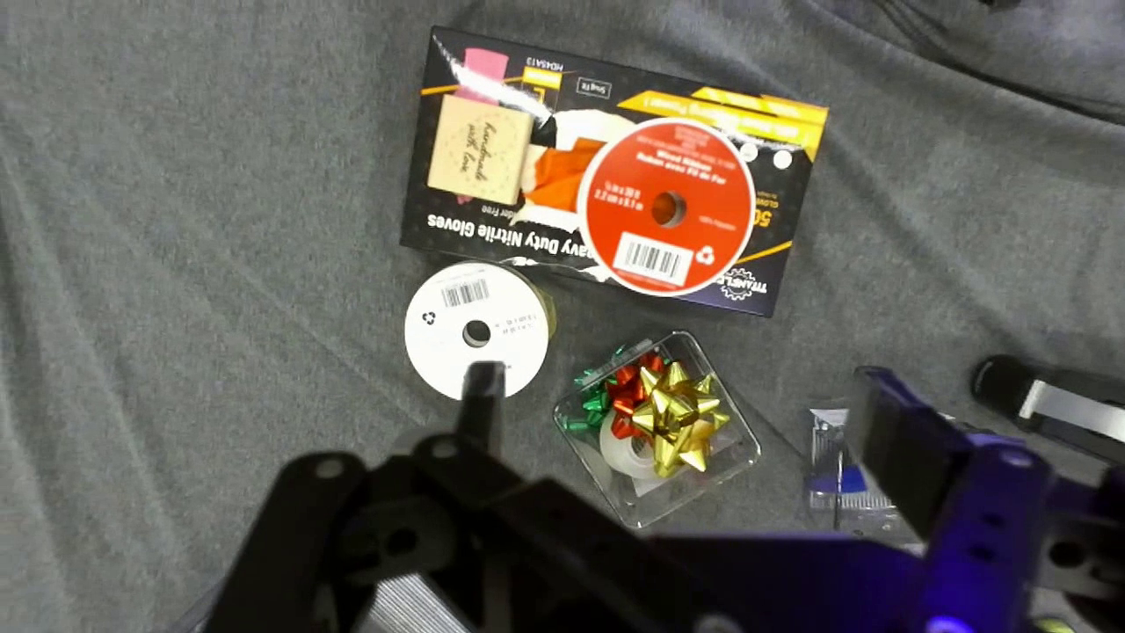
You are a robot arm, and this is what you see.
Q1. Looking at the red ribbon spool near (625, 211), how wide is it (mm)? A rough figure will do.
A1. 98 mm

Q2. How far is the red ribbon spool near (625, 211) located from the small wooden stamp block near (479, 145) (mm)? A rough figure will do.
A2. 91 mm

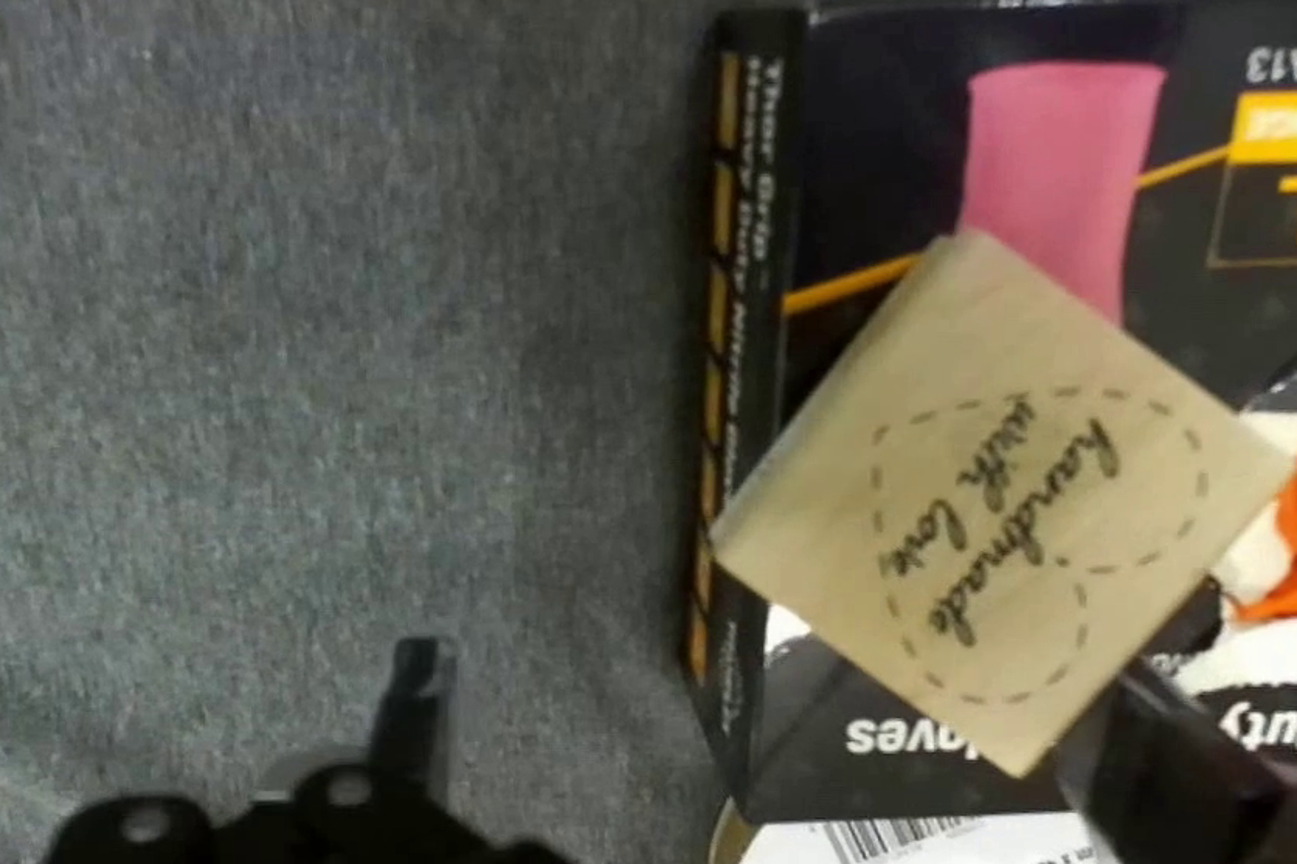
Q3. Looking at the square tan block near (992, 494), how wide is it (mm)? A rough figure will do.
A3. 56 mm

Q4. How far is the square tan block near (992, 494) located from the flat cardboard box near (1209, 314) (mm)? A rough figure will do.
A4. 43 mm

